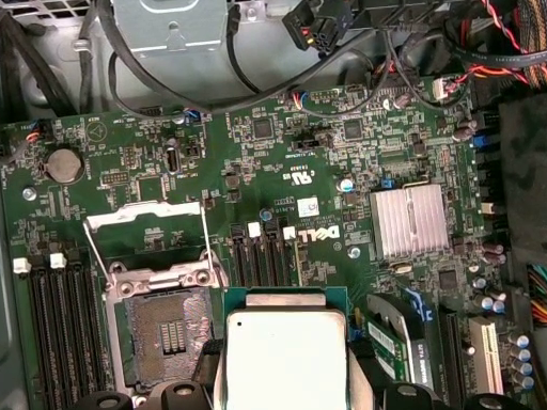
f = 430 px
Input: How wide is the finned heatsink located at (408, 217), so I know how far to open the claw? Use mm.
Output: 45 mm.
